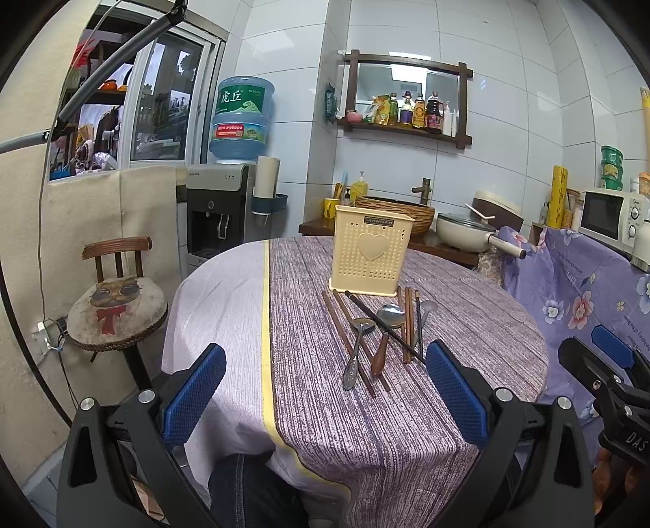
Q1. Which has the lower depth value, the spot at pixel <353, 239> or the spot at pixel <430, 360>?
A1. spot at pixel <430, 360>

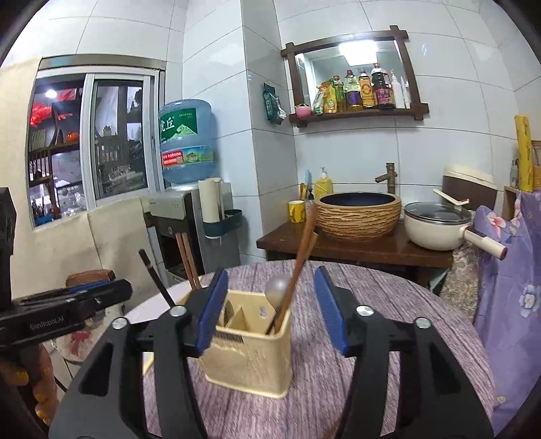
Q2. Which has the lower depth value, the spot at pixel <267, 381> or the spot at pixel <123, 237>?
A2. spot at pixel <267, 381>

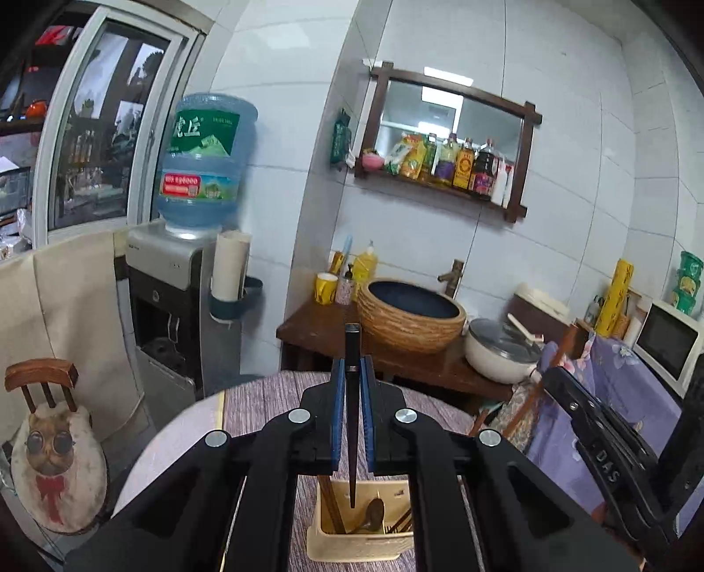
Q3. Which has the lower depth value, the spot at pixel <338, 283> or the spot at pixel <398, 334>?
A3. spot at pixel <398, 334>

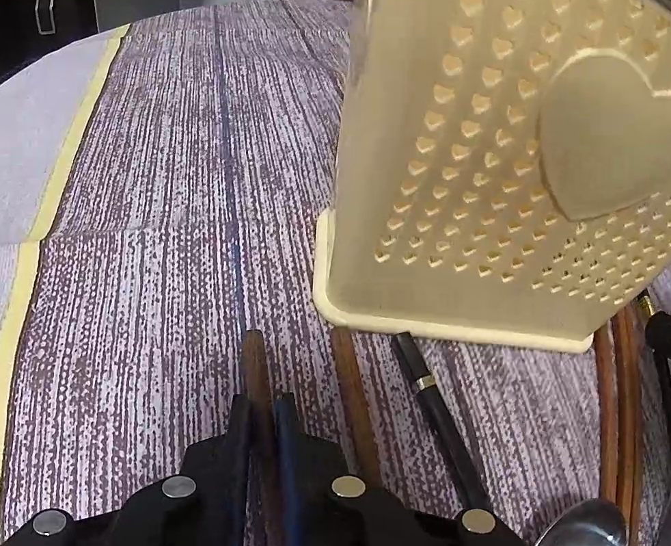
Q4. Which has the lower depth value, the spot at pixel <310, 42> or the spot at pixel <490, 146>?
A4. spot at pixel <490, 146>

